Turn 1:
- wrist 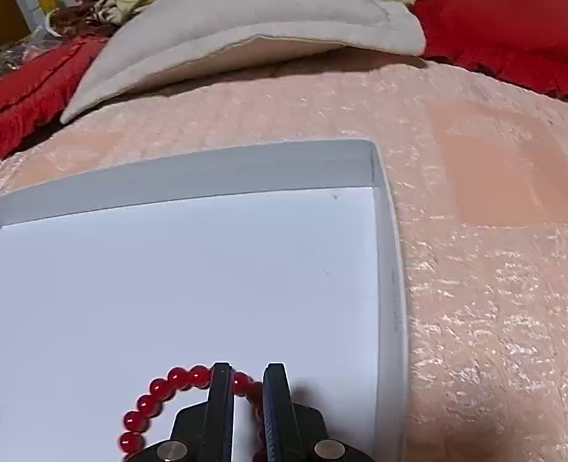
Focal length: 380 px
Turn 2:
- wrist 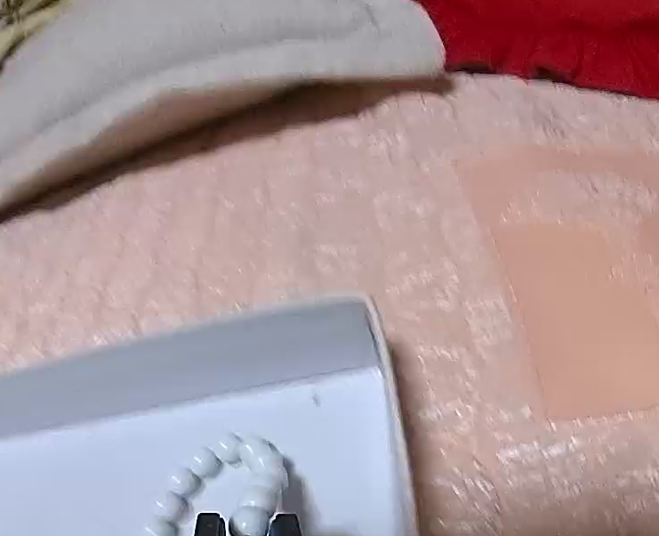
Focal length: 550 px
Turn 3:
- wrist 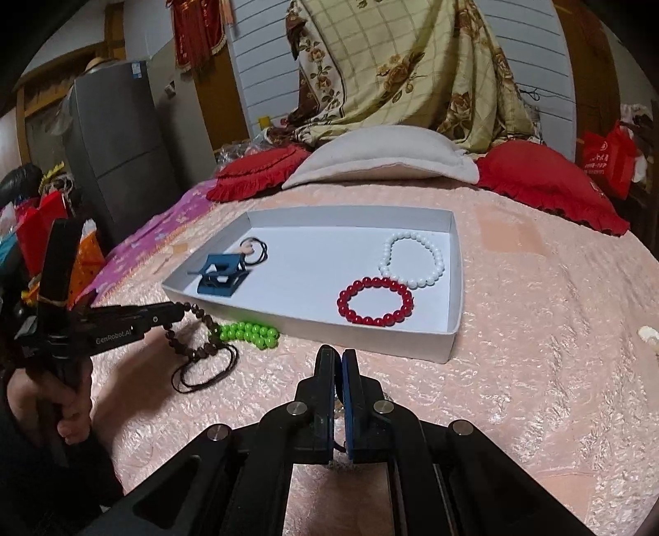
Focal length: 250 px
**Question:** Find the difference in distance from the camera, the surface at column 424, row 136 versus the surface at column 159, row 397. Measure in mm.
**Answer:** 259 mm

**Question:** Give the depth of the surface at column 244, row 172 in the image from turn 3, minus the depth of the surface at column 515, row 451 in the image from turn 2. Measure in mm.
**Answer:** 440 mm

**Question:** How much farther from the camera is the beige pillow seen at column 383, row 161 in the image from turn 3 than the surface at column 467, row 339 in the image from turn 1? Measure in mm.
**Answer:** 302 mm

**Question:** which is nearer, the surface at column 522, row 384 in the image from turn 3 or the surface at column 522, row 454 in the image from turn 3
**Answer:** the surface at column 522, row 454 in the image from turn 3

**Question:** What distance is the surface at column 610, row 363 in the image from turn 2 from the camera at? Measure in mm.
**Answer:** 153 mm

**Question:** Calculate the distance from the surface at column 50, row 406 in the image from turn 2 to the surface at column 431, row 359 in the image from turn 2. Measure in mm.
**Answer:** 143 mm

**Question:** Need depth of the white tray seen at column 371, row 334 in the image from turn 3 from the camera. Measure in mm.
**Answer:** 176 mm

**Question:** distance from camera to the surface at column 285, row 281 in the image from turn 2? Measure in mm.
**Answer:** 224 mm

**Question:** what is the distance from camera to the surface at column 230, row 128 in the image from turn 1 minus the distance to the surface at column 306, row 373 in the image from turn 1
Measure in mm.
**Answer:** 164 mm

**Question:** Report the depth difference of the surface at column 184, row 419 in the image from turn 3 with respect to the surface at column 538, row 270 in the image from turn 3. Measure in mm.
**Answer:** -53 mm

